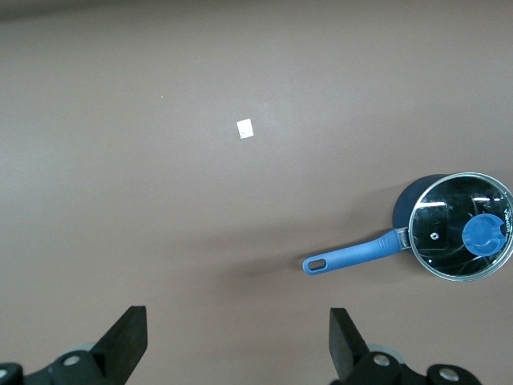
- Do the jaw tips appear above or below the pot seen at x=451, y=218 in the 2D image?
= below
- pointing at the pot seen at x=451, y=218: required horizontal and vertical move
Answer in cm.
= 30.7 right, then 0.0 up
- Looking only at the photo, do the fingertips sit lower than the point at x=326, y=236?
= yes
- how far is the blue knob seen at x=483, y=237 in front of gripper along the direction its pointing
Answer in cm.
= 27.1
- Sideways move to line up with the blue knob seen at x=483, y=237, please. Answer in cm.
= 32.8 right
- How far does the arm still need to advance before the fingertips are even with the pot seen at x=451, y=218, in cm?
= 31.3
